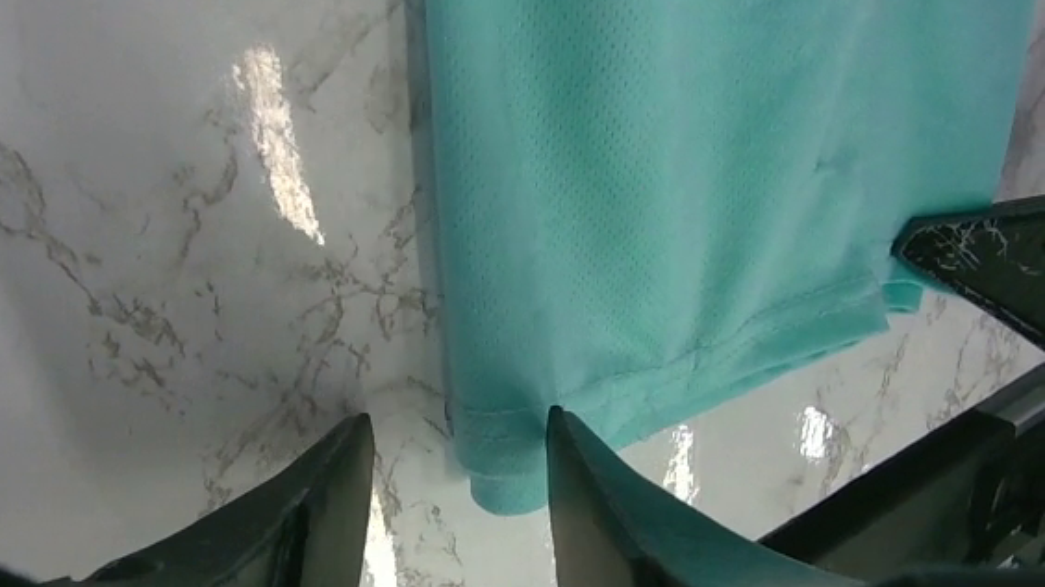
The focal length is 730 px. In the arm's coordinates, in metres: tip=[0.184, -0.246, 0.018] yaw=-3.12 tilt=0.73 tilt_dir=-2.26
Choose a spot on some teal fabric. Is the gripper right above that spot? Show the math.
Teal fabric: at (701, 97)
Where the gripper would land: (426, 409)
Offset right in the picture ≈ 0.061 m
Offset up in the picture ≈ 0.065 m
Picture right, in the arm's axes = (cos(yaw), sin(yaw)) = (cos(-3.12), sin(-3.12)) = (-1.000, -0.022)
Picture up, in the arm's axes = (-sin(yaw), cos(yaw)) = (0.022, -1.000)
Move = offset right × picture right + offset up × picture up = 0.061 × (-1.000, -0.022) + 0.065 × (0.022, -1.000) = (-0.060, -0.066) m
New position = tip + move = (0.184, -0.246) + (-0.060, -0.066) = (0.124, -0.312) m
Distance to move = √((-0.060)² + (-0.066)²) = 0.089 m
Lined up (within 0.02 m)? 0.089 ≥ 0.02, so no
